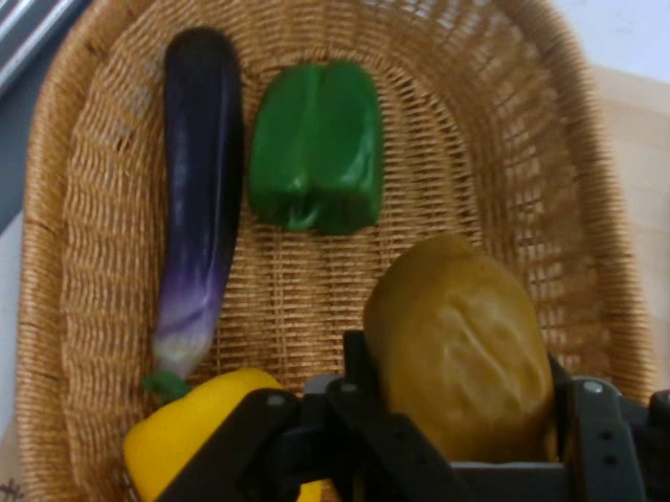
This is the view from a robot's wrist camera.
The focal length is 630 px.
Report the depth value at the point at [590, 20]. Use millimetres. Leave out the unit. 362
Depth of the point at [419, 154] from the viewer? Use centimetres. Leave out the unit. 32.7
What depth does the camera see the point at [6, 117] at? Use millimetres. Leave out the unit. 327
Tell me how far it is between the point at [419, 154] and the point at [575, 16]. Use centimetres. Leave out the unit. 13.0
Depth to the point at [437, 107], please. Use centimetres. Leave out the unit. 33.0
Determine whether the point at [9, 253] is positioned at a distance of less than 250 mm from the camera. no
